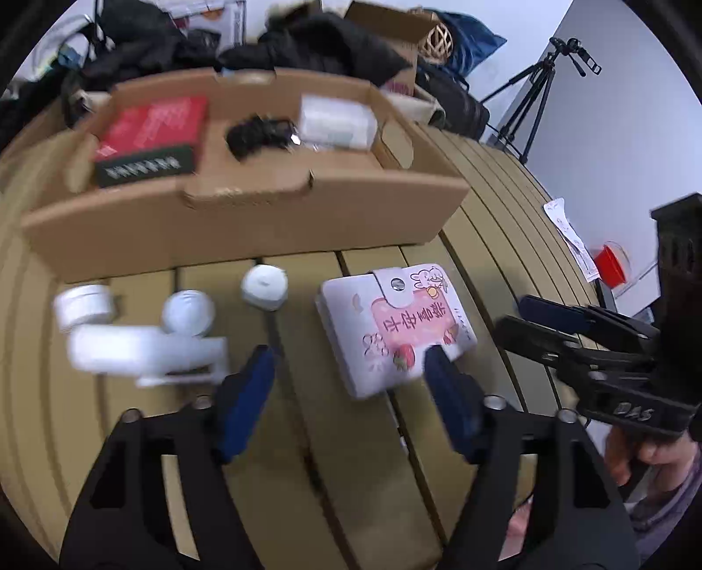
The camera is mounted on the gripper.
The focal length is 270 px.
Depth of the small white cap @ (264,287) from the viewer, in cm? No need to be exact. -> 16 centimeters
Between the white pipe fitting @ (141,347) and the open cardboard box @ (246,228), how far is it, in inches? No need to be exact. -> 4 inches
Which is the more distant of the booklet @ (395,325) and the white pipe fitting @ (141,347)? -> The booklet
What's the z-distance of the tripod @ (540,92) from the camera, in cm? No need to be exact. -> 67 centimeters
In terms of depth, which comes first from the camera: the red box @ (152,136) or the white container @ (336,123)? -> The red box
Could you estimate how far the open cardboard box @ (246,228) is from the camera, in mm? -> 147 millimeters
